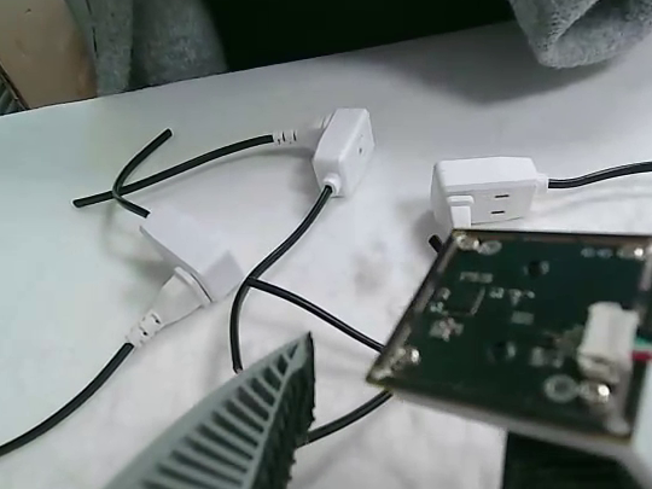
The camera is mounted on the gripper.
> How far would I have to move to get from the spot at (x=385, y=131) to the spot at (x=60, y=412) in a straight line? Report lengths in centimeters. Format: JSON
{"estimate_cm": 22.2}
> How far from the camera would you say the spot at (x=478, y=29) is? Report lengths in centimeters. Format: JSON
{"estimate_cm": 38.6}
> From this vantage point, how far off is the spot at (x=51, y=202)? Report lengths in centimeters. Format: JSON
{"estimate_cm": 33.1}
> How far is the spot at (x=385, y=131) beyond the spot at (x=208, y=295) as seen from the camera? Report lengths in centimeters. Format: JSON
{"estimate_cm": 7.3}
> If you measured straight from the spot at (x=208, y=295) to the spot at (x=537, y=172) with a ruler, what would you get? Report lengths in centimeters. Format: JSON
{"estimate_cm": 17.9}
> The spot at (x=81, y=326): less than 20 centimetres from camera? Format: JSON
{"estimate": false}
